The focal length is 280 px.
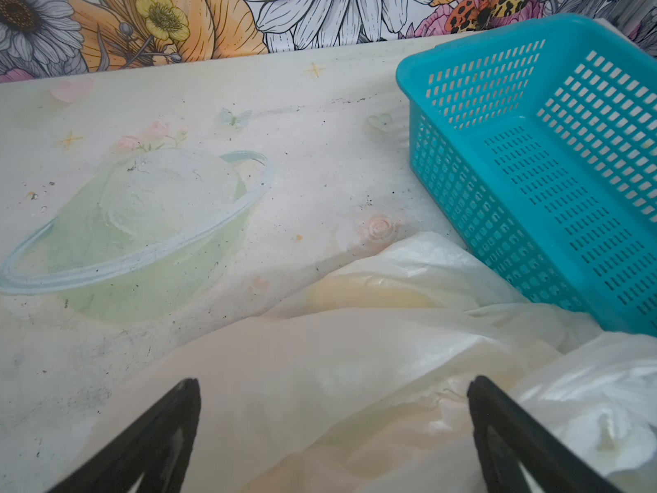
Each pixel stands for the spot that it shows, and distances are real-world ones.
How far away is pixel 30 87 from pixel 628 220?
774mm

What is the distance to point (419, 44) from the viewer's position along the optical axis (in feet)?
1.50

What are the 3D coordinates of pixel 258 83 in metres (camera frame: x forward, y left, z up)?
(0.398, 0.101, 0.222)

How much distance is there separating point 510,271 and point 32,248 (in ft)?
1.48

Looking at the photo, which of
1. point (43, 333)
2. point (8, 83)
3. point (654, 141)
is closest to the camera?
point (43, 333)

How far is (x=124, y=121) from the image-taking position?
1.179 feet

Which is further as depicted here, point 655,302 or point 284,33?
point 284,33

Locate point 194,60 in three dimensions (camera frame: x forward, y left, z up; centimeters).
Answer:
(44.4, 21.5, 28.1)

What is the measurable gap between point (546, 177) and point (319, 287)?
312 millimetres

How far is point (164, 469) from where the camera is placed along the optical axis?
0.256 ft

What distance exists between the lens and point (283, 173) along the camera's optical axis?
32.9cm

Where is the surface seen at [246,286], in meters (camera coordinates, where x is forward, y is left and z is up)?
(0.270, 0.079, -0.035)

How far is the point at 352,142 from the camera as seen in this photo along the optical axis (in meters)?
0.35

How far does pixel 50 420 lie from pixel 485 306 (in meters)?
0.35

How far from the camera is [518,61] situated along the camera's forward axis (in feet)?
1.02

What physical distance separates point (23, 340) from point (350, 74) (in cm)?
46.6

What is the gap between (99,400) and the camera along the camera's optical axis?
22.9cm

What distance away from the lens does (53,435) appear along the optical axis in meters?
0.22

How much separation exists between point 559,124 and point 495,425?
410 millimetres

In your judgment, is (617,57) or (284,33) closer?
(617,57)

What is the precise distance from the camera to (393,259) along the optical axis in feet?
0.78

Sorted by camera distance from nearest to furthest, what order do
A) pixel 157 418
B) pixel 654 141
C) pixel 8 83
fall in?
pixel 157 418, pixel 654 141, pixel 8 83

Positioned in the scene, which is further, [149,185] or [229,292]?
[149,185]
